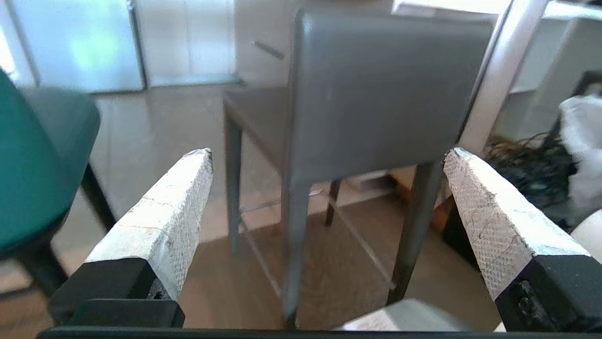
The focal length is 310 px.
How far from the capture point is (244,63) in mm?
2383

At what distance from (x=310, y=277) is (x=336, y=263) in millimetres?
112

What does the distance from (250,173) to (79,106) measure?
1.004 metres

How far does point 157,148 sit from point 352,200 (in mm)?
1045

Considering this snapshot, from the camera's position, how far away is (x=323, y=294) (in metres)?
0.957

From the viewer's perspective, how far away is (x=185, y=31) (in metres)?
2.295

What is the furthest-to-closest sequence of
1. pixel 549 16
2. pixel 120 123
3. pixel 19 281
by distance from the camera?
1. pixel 120 123
2. pixel 549 16
3. pixel 19 281

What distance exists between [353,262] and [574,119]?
866 millimetres

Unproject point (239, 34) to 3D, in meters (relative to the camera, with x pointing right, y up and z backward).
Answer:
(-0.486, 1.086, -2.388)

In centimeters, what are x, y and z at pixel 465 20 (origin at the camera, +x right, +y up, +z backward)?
(26.4, 24.4, -48.6)

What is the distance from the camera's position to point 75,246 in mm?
1011

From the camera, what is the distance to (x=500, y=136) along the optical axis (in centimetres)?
159.0

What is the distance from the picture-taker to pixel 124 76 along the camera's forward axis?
2.187 m

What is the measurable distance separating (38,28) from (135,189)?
1.430 metres

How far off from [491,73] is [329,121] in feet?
3.876

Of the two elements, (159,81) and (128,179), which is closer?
(128,179)

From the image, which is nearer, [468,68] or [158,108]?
[468,68]

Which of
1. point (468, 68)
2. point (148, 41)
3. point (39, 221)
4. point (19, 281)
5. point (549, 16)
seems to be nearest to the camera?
point (39, 221)

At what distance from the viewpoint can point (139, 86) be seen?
7.415ft

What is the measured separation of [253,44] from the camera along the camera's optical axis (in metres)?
2.129

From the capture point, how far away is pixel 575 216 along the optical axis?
2.897ft

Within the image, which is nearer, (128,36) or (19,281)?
(19,281)

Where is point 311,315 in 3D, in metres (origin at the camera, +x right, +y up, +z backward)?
(0.028, -0.420, -0.897)
